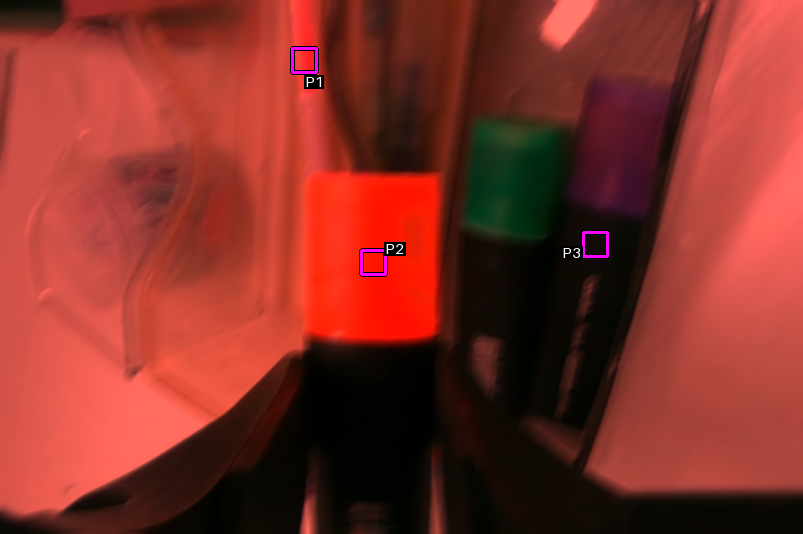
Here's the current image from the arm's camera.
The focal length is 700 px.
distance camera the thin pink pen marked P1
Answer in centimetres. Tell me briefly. Looks like 23.8cm.
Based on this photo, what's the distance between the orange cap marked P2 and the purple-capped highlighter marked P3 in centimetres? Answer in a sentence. They're about 8.1cm apart.
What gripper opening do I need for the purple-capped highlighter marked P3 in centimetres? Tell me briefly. Something like 2.1cm.
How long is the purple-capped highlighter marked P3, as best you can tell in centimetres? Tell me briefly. Somewhere around 10.4cm.
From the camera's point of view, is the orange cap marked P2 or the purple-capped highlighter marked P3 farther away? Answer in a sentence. The purple-capped highlighter is further.
